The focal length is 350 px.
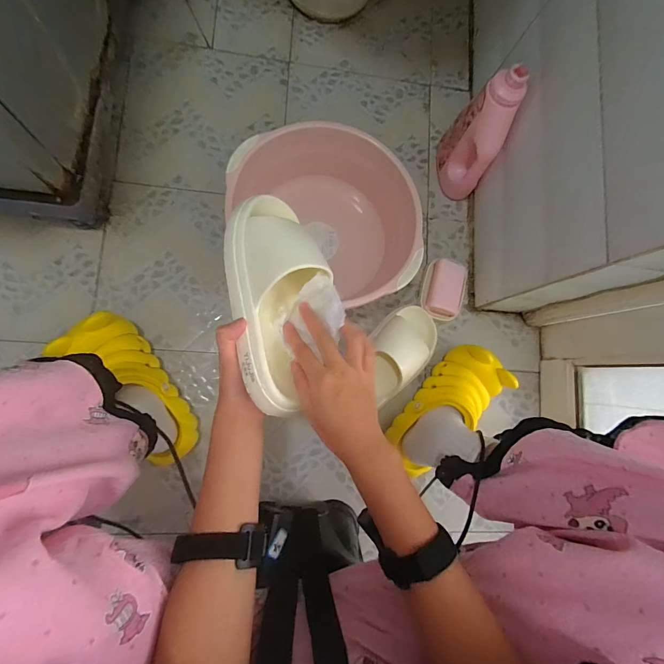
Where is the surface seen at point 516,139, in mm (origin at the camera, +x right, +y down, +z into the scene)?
(311, -325, 597)

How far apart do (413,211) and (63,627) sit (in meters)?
0.599

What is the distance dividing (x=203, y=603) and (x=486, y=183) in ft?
2.468

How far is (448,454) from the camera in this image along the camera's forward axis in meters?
0.513

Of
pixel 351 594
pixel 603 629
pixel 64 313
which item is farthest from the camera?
pixel 64 313

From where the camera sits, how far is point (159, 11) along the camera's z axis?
2.198 ft

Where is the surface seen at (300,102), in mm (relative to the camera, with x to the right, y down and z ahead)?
(-62, -460, 707)

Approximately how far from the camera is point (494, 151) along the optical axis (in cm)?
60.8

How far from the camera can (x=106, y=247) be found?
614 mm

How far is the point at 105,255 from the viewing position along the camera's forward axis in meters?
0.613

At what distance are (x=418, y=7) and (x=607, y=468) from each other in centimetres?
92.1

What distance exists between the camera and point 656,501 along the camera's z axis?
30.1 centimetres

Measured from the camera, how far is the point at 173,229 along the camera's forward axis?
63.6cm

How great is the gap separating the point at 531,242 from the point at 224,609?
59.7 centimetres

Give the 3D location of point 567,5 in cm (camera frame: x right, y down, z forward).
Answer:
(33.4, -46.3, 50.1)

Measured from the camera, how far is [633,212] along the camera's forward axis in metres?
0.386

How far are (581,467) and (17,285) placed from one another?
841mm

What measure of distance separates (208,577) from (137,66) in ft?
2.706

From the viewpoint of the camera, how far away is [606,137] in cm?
42.3

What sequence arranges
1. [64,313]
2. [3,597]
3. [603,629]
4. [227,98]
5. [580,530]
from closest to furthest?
[3,597] < [603,629] < [580,530] < [64,313] < [227,98]

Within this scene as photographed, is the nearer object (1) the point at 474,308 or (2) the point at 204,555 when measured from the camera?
(2) the point at 204,555

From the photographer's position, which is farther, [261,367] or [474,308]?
[474,308]

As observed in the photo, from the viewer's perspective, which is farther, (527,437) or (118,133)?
(118,133)
